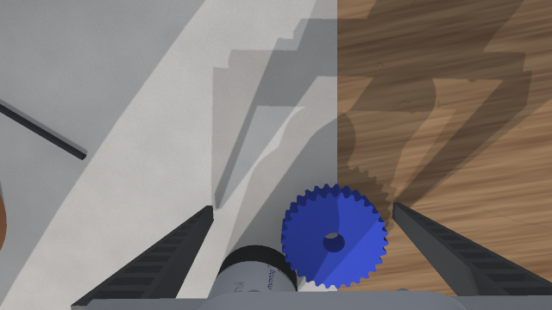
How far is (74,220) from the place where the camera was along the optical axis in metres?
0.155

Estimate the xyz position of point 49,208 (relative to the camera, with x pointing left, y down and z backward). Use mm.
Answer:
(126, 30, -155)

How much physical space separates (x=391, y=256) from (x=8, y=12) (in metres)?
0.226

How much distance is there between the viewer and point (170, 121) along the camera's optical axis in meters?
0.139

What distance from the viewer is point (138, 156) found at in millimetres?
144

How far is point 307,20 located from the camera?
0.125m

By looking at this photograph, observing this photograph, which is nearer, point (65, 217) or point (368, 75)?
point (368, 75)

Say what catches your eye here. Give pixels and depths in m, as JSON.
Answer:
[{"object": "gear", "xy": [336, 251], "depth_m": 0.135}]

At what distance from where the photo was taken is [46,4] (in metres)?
0.130

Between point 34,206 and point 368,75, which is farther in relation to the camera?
point 34,206

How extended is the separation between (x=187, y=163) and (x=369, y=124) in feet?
0.306

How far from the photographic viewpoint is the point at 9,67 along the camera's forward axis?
138mm

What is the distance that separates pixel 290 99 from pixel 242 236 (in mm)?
77

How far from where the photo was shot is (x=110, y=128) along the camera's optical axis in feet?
0.465

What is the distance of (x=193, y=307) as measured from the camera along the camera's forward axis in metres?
0.067

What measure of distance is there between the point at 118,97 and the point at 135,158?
0.031m

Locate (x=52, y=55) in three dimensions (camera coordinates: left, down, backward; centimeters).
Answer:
(11.0, -4.9, -13.5)
